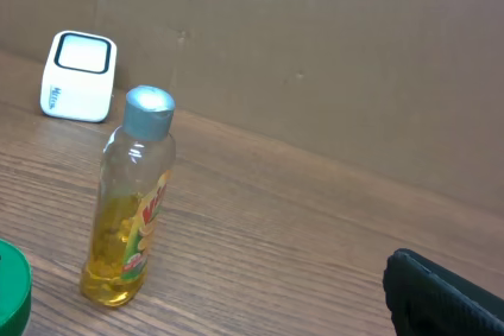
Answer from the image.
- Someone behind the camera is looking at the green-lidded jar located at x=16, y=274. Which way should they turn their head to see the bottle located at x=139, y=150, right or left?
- right
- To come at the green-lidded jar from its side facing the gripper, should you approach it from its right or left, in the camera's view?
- right
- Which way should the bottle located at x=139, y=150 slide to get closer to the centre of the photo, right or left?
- right
